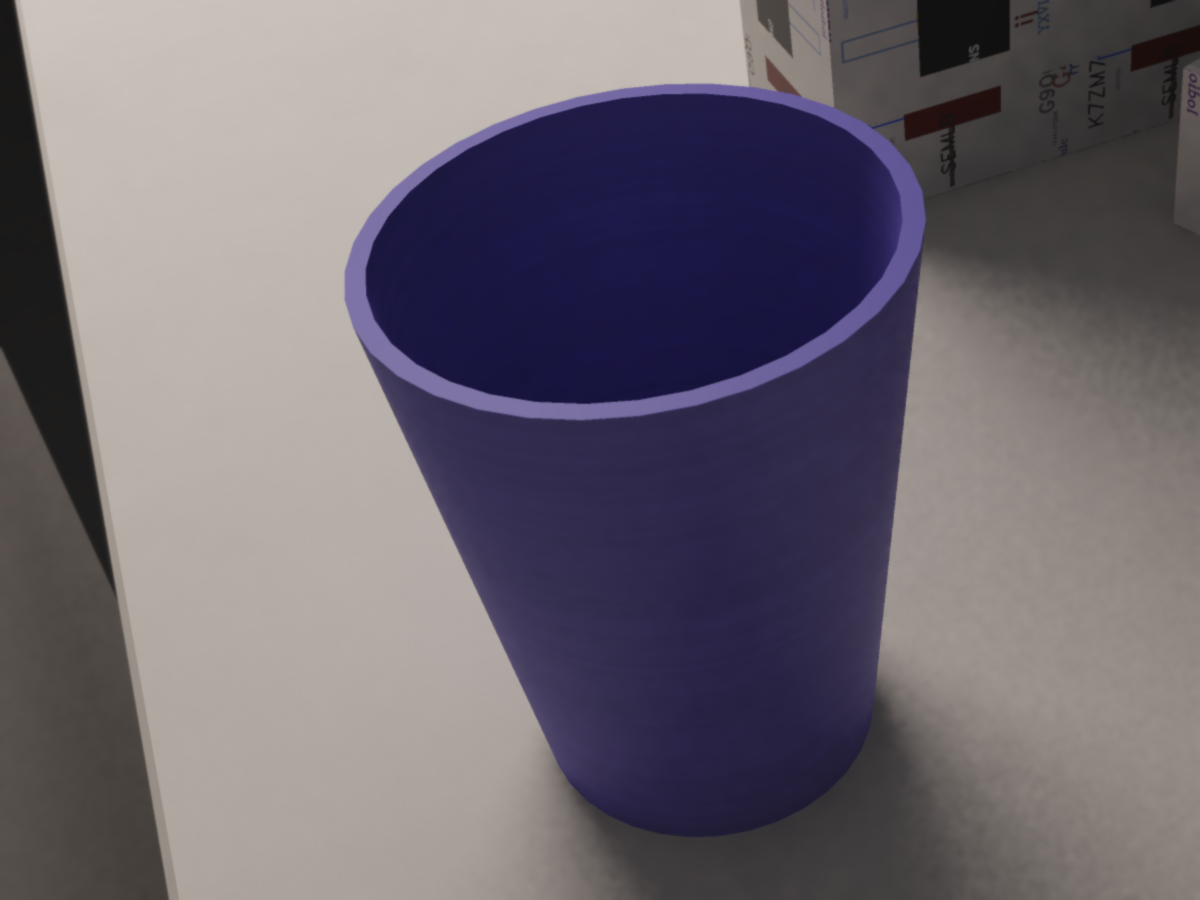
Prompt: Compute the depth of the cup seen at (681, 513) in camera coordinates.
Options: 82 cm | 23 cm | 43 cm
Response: 23 cm

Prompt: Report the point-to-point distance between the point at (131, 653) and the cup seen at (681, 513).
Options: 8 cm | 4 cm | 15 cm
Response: 15 cm

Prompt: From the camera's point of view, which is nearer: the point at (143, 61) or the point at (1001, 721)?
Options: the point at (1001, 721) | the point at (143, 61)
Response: the point at (1001, 721)

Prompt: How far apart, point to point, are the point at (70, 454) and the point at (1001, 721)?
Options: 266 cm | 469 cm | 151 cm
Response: 151 cm

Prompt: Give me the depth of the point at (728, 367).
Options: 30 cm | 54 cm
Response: 30 cm

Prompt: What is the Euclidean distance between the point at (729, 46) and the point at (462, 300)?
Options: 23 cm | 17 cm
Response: 23 cm

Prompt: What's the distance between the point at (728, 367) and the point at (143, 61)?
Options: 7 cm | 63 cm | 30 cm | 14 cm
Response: 30 cm

